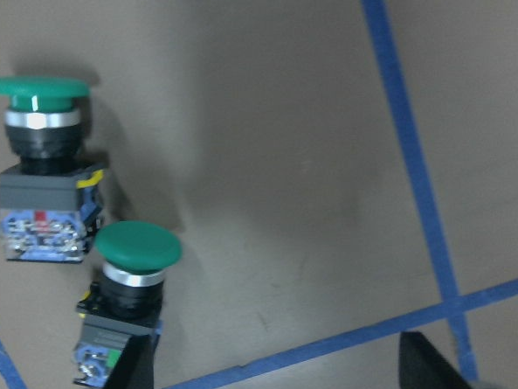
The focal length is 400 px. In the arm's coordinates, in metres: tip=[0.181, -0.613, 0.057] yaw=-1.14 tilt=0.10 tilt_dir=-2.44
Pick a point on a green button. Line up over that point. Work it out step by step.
Green button: at (138, 247)
Spot straight below the gripper: (262, 284)
Error right in the picture: about -0.057 m
Error up in the picture: about 0.033 m
Picture right, in the arm's axes = (cos(yaw), sin(yaw)) = (cos(-1.14), sin(-1.14)) = (0.418, -0.909)
Picture up, in the arm's axes = (-sin(yaw), cos(yaw)) = (0.909, 0.418)
Move = error right * picture right + error up * picture up = -0.057 * (0.418, -0.909) + 0.033 * (0.909, 0.418) = (0.006, 0.066) m
Target = tip + move = (0.181, -0.613) + (0.006, 0.066) = (0.187, -0.547) m
Length of the move = sqrt(0.006^2 + 0.066^2) = 0.066 m
Lined up already (within 0.02 m)? 0.066 >= 0.02, so no
